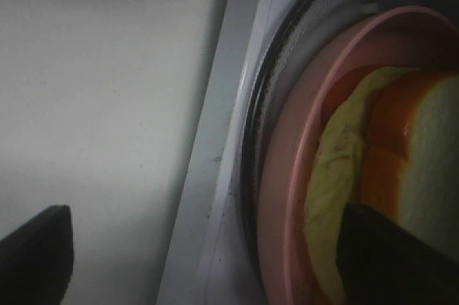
[request] To push the sandwich at pixel (415,145) off the farther of the photo's left and right edges, which side of it do I poke, right or left?
[reply] right
[request] If x were measured rightward from the left edge, which of the sandwich at pixel (415,145) and the image centre would have the higher x, the object or the centre?
[reply] the object
